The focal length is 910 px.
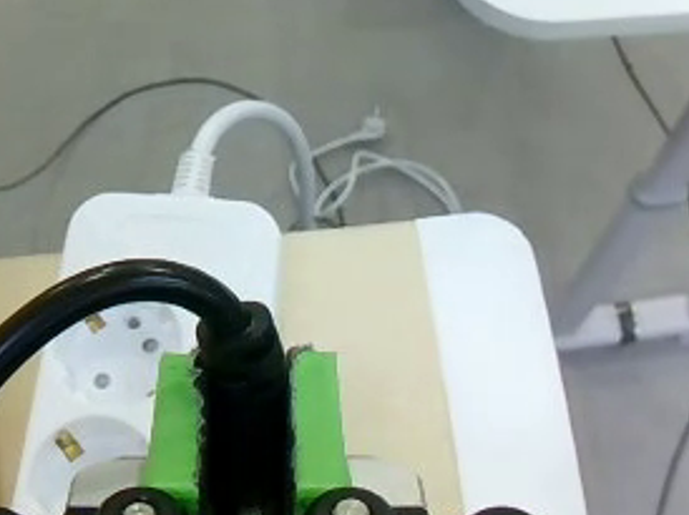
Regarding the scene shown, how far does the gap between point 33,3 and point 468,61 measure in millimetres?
793

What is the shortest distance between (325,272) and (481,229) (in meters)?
0.058

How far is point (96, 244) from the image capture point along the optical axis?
27.2 cm

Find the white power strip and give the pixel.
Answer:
(157, 317)

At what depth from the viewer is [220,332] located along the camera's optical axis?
13.0 cm

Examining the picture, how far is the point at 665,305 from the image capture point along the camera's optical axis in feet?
4.277

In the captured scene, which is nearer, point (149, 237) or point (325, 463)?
point (325, 463)

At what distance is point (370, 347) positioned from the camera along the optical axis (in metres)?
0.306

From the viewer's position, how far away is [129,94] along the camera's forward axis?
1.477 meters

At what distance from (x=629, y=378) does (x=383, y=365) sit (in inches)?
42.80

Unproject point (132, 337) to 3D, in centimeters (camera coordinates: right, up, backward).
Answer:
(-6.3, -2.5, -26.6)

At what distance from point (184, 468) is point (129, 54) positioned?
4.878 ft

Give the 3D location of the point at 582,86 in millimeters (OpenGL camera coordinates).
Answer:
(416, 285, -1524)

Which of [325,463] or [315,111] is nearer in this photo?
[325,463]

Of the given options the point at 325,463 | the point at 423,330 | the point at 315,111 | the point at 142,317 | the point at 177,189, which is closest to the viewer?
the point at 325,463

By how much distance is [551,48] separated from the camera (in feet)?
5.103

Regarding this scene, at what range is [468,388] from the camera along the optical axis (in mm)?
303

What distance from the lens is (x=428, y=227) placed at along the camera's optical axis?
323mm
